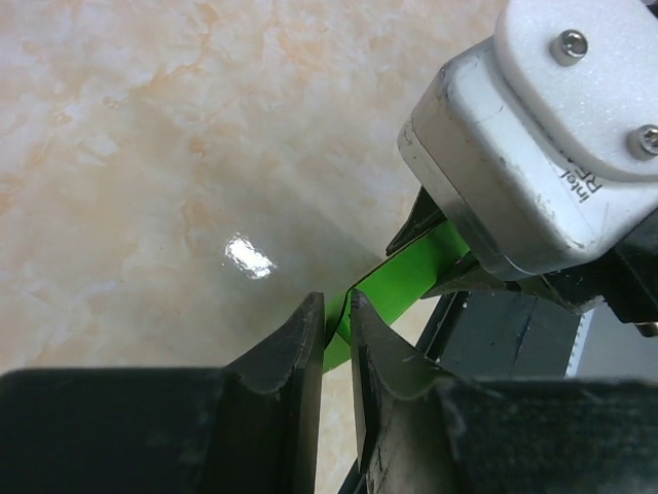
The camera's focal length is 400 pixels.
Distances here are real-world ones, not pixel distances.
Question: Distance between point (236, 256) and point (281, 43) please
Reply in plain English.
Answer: 18.1cm

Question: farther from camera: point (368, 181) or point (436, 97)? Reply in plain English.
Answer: Probably point (368, 181).

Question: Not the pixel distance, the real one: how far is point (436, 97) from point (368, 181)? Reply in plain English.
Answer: About 25.2cm, straight-line.

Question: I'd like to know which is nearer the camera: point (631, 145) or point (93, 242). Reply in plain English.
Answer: Point (631, 145) is in front.

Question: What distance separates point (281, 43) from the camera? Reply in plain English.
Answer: Somewhere near 32.0cm.

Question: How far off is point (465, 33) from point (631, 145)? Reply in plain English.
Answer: approx 43.7cm

